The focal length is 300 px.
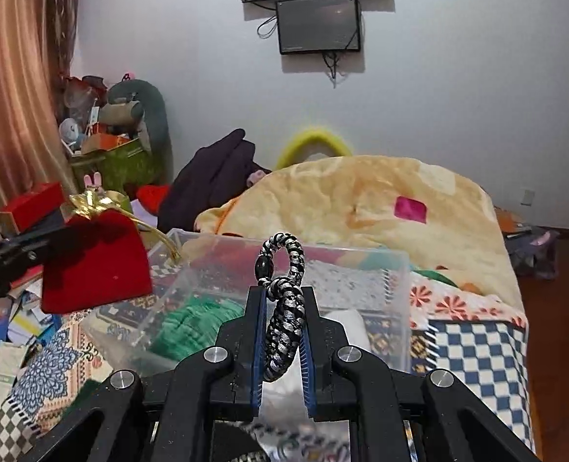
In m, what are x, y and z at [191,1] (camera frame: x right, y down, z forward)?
(-0.512, -1.284, 1.262)

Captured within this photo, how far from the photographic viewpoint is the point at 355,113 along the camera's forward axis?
141.1cm

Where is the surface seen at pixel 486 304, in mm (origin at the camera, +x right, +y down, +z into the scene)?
(247, 90, 301)

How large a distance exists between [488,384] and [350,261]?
0.601 ft

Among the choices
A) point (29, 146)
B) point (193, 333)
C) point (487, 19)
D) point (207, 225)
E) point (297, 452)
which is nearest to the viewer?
point (297, 452)

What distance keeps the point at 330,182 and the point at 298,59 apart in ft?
3.003

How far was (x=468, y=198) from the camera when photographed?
0.697 metres

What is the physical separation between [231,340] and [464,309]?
33.0 cm

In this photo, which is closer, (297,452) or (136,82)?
(297,452)

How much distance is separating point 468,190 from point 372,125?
32.55 inches

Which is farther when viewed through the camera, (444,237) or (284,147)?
(284,147)

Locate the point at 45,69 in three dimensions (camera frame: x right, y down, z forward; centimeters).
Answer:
(-153.8, -103.4, 126.6)

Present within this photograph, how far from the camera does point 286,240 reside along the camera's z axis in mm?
137

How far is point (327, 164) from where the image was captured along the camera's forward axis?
835 mm

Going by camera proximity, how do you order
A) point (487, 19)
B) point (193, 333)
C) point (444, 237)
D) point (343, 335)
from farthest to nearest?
point (487, 19)
point (444, 237)
point (193, 333)
point (343, 335)

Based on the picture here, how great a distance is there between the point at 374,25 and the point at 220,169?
103.9 centimetres

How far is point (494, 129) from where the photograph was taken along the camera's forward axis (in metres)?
1.226

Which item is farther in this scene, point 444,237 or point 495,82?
point 495,82

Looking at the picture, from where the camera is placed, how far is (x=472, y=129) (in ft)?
4.157

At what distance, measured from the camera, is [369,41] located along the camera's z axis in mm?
1201

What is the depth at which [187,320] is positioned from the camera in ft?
0.884

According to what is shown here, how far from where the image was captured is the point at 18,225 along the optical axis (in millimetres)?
769
